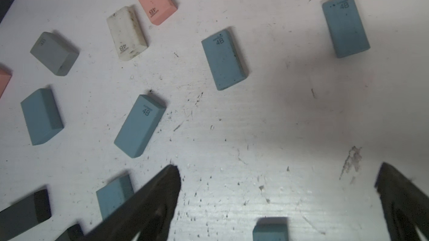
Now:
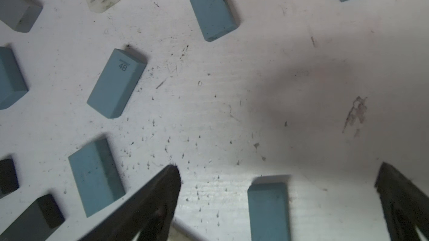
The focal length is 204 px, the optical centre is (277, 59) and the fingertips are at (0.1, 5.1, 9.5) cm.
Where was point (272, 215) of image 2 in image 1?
out of view
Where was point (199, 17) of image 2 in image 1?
[213, 69]
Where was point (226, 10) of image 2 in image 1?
[237, 64]
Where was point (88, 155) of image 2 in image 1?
[113, 190]
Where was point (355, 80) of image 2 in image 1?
[351, 130]
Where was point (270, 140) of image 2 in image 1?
[274, 183]
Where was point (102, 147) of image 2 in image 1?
[125, 183]
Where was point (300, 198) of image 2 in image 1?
[300, 240]
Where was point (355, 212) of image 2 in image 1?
out of view
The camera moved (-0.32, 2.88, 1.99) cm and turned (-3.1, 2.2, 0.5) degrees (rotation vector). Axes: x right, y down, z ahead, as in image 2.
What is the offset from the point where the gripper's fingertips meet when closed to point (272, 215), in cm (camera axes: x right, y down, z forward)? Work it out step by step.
Same point in image 1: out of view, so can't triangulate
Depth by eye: about 12.9 cm
Right of the camera: about -0.3 cm
Down from the camera: about 9.3 cm
Offset = (right, down, depth) - fingertips = (-0.3, 9.3, 12.9) - (0.1, 5.1, 9.5) = (-0.4, 4.2, 3.4) cm
Between the fingers? no
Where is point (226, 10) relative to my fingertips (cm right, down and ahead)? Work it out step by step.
Same point in image 1: (237, 64)
Lens distortion: small
Without the rotation = (237, 64) rotated by (3.1, -2.2, -0.5) degrees = (229, 53)
Disparity in y = 53 - 10 = 43 px
Pixels from centre = 53 - 59 = -6 px
Depth = (focal length * move down - pixels from centre * move ahead) / disparity = (204 * 2.88 - (-6) * 1.99) / 43 = (587.52 - (-11.94)) / 43 = 599.46 / 43 = 13.9 cm
Right of the camera: about -3.5 cm
Down from the camera: about -3.1 cm
Offset = (right, down, depth) - fingertips = (-3.5, -3.1, 13.9) - (0.1, 5.1, 9.5) = (-3.6, -8.2, 4.4) cm
Between the fingers? no
